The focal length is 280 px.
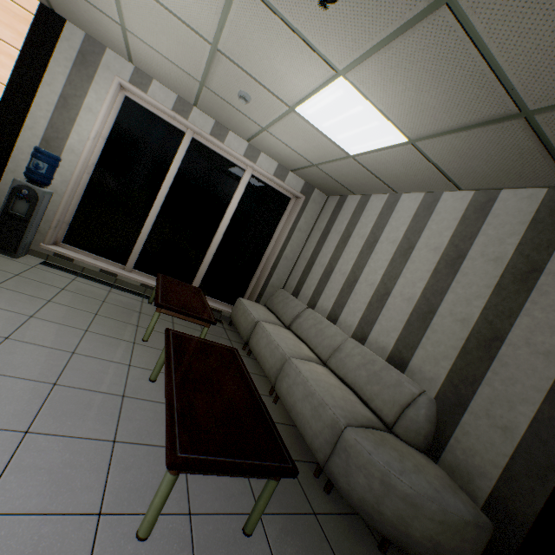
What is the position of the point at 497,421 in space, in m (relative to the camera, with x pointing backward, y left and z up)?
(-2.22, -1.76, -1.15)

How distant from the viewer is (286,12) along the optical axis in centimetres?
205

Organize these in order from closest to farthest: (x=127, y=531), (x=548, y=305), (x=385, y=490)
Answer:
(x=127, y=531) < (x=385, y=490) < (x=548, y=305)

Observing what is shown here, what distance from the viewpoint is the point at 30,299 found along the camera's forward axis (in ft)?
10.2

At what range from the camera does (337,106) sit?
283 cm

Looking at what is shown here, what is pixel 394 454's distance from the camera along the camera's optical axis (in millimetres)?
2234

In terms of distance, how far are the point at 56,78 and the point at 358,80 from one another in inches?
169

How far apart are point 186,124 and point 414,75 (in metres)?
3.77

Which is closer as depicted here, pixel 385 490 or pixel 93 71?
pixel 385 490

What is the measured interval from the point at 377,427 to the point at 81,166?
529 centimetres

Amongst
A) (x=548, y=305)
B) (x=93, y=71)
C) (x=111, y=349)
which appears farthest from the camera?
(x=93, y=71)

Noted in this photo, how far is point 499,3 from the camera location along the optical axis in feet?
4.63

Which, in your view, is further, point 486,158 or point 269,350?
point 269,350

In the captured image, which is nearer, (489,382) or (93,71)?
(489,382)

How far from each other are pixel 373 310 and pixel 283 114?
2.79 m

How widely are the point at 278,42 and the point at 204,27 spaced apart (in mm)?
838

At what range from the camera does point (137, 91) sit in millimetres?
4285

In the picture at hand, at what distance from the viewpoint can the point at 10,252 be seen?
12.6ft

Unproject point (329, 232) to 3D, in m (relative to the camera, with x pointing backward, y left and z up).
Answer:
(-5.33, -1.01, 0.86)

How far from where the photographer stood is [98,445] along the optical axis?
6.03 ft

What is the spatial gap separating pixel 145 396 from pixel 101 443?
2.05 feet

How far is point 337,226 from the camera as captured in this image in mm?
5184

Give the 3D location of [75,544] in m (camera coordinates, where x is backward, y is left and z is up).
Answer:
(-1.31, 0.96, -1.26)
